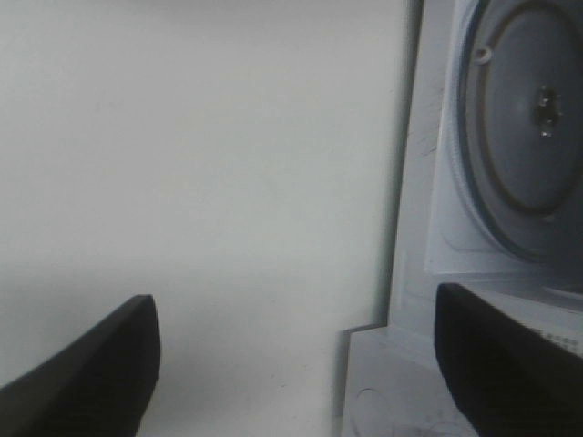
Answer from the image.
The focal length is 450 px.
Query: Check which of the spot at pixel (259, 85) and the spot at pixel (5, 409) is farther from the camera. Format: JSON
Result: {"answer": "spot at pixel (259, 85)"}
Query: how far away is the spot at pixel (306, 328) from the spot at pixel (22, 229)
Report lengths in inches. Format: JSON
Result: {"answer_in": 7.2}
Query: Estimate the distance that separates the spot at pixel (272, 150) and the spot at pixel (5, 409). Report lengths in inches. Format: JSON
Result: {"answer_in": 9.1}
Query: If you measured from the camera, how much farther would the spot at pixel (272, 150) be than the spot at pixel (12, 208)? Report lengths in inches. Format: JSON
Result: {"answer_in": 2.8}
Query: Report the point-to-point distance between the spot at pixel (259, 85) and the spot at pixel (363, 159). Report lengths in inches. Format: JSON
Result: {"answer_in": 3.8}
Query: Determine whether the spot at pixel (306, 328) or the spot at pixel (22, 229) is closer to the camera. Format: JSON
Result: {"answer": "spot at pixel (22, 229)"}
